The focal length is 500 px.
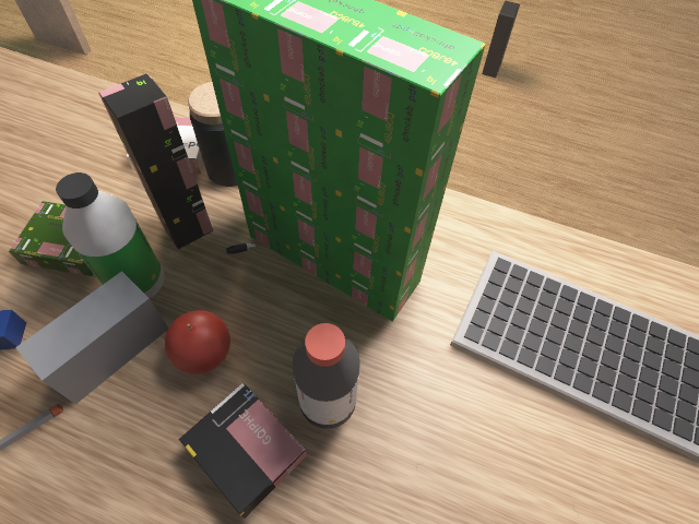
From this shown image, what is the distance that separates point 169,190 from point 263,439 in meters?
0.265

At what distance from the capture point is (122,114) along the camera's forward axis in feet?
1.399

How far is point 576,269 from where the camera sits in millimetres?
589

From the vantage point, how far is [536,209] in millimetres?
1648

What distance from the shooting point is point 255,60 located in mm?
367

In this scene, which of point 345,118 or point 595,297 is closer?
point 345,118

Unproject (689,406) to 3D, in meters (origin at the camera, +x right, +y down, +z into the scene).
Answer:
(0.328, 0.139, 0.485)

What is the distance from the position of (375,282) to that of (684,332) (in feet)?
1.093

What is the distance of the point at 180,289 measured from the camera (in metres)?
0.562

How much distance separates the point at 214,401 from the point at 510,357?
298 mm

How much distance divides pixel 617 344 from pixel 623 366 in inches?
0.93

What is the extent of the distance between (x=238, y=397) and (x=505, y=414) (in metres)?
0.258

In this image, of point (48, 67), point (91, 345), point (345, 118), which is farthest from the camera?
point (48, 67)

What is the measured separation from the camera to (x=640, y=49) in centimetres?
213.2

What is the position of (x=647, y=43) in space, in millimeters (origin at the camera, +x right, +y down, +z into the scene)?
(1275, -938, 2158)

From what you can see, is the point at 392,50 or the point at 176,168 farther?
the point at 176,168

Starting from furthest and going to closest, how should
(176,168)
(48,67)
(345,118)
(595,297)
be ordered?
(48,67), (595,297), (176,168), (345,118)

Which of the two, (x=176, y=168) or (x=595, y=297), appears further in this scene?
(x=595, y=297)

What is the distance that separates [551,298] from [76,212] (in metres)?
0.477

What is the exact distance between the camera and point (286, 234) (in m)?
0.541

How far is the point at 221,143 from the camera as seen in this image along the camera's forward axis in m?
0.576

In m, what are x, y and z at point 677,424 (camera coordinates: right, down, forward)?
(0.310, 0.153, 0.476)

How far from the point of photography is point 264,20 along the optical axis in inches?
13.07
